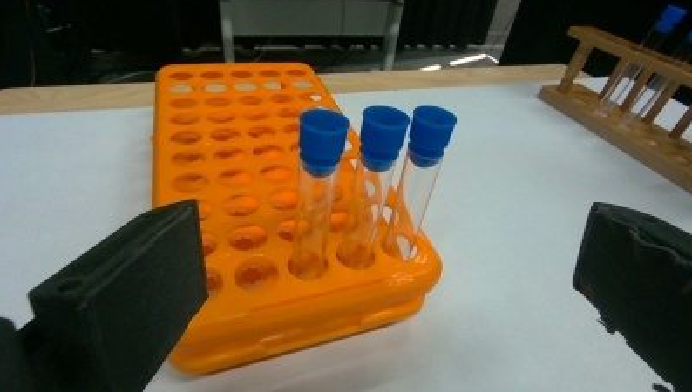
Taking depth into account, point (504, 197) and the orange tube rack at (237, 166) are 8.2 inches apart.
Taking depth into account, point (14, 249) and point (82, 42) are 70.8 inches apart.
Taking depth into account, point (469, 100) and point (490, 255) are 9.7 inches apart.
Taking depth into account, point (45, 134) and point (559, 329) are 15.2 inches apart.
Of the orange tube rack at (237, 166) and point (504, 197), the one nearer the lens is the orange tube rack at (237, 166).
As for point (14, 249) and point (469, 100), the farther away is point (469, 100).
